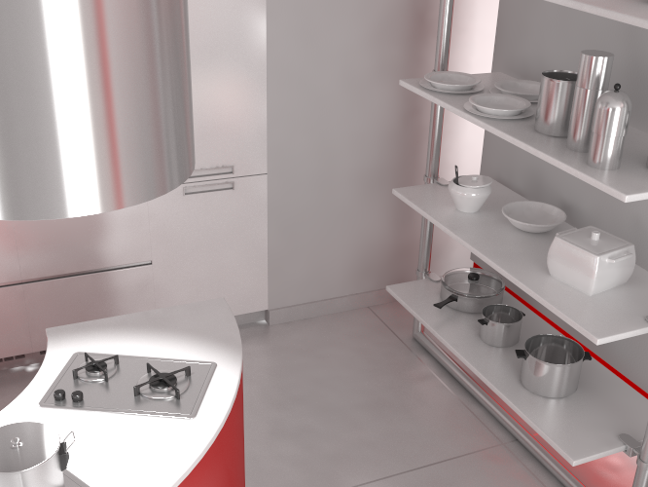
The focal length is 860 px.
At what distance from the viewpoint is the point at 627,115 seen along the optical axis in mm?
2733

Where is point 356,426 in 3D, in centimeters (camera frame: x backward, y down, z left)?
(-387, 83, -15)

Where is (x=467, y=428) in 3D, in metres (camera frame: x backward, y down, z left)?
(-3.87, 0.84, -0.65)

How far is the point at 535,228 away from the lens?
3.53 meters

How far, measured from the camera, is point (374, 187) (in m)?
4.63

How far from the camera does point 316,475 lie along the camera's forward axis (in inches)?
140

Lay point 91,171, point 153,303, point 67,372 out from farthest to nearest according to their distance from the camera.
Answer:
point 153,303 → point 67,372 → point 91,171

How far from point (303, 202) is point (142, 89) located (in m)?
2.73

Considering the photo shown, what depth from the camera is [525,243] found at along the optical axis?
3.50 meters

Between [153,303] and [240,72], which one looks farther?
[153,303]

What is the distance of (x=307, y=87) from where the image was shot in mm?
4245

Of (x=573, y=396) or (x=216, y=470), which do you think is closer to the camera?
(x=216, y=470)

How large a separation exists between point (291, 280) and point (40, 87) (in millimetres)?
3056

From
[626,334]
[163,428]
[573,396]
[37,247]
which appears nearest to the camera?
[163,428]

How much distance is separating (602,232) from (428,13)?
1.67m

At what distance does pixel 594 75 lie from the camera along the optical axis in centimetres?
286

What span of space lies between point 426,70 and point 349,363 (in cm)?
156

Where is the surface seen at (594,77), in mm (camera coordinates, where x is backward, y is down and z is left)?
(-2858, -551, -901)

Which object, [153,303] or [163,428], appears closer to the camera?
[163,428]

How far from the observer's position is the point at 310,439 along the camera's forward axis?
3777 mm

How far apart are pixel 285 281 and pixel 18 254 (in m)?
1.35

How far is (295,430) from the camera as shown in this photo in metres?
3.84

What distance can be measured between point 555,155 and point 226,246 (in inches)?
78.0
